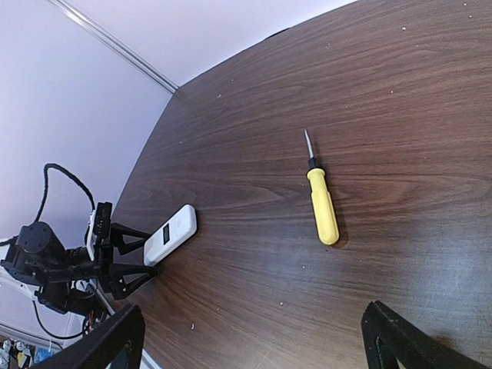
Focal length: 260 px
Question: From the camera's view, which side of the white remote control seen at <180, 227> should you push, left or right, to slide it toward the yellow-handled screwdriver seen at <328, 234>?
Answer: left

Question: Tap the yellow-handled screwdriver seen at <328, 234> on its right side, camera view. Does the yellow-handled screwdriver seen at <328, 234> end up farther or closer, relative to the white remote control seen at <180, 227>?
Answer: closer

